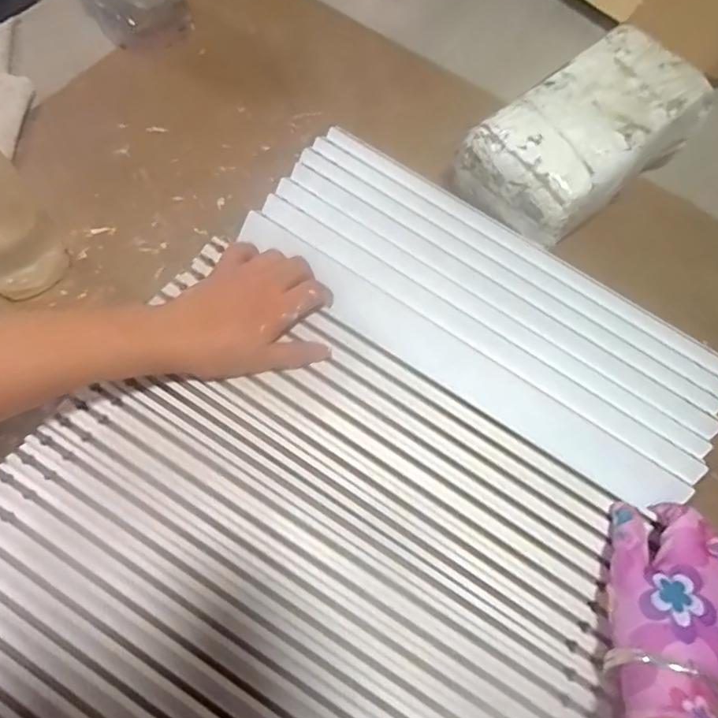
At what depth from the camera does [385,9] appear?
0.696 meters

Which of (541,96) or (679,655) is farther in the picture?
(541,96)

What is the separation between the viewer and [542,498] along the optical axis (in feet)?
1.329

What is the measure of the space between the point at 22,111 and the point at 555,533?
63.8 centimetres

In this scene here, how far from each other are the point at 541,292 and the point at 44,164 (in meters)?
0.492

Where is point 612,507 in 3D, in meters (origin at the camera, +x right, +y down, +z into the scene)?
(0.189, 0.111, 0.402)

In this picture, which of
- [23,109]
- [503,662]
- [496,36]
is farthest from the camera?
[496,36]

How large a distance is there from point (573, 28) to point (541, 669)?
0.706 m

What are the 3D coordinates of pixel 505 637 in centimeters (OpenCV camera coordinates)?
(10.0, 18.9, 36.8)

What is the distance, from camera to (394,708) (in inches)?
13.68

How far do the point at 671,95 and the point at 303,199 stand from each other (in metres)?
0.347

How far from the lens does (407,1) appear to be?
69.7 centimetres

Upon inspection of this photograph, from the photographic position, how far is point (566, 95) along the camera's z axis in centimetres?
47.9

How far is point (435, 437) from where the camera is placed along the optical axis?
0.417 metres

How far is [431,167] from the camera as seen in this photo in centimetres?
58.0

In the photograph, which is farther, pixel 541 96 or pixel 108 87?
pixel 108 87

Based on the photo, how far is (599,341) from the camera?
468 mm

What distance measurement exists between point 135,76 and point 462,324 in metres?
0.448

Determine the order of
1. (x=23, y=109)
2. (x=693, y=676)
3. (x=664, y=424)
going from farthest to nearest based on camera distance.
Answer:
(x=23, y=109), (x=664, y=424), (x=693, y=676)

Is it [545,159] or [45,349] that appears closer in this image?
[45,349]

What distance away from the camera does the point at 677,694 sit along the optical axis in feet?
0.991

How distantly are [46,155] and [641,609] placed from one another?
2.081 ft

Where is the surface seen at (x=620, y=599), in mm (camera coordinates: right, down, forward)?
(169, 155, 348)
